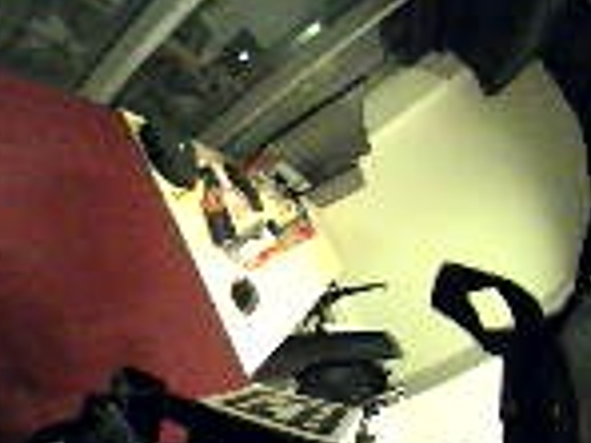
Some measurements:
**I want to know how far the surface at column 49, row 245 is from the camera. I need it in cm.**
29.4 cm.

**How far from the surface at column 49, row 245 is the surface at column 213, row 233? I need it in cm.**
37.7 cm.

**Calculate the distance from the surface at column 377, row 261 to the surface at column 57, row 413. I need it in cm.**
187.1 cm.

**What distance is the surface at column 57, row 413 from the camera at? I need it in cm.**
21.4 cm.

**What's the distance to the surface at column 33, row 349 from the camera position? I need it in cm.**
22.3 cm.

**How much greater is the camera distance to the surface at column 213, row 233 than to the surface at column 53, row 237? I need it in cm.**
34.7 cm.

**What is the true 3D distance from the surface at column 33, row 349 to the surface at column 53, row 237? I need it in cm.**
14.9 cm.

**Depth check: which is nearer the camera, the surface at column 117, row 221 or the surface at column 377, row 261?**
The surface at column 117, row 221.

